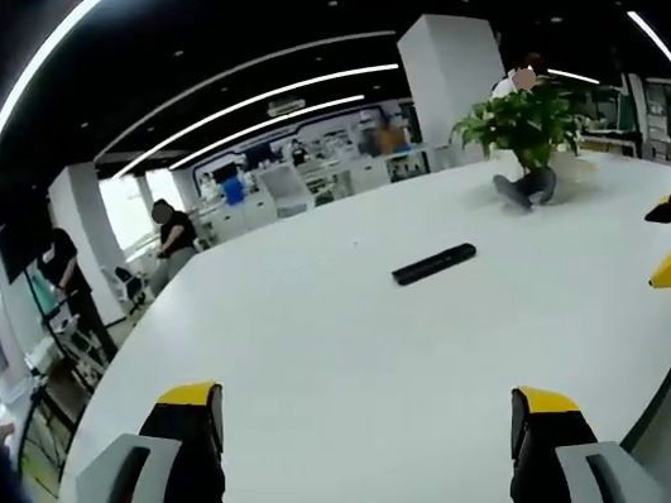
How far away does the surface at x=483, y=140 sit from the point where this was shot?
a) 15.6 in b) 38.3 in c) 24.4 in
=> c)
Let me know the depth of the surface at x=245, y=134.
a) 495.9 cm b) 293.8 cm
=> a)
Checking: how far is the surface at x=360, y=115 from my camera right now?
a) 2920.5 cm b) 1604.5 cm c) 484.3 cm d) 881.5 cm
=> c)
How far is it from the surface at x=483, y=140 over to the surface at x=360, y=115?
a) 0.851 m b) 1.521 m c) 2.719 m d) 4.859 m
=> d)
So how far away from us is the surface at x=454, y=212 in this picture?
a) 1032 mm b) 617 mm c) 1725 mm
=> b)
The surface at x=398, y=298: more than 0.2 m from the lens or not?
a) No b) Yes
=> b)
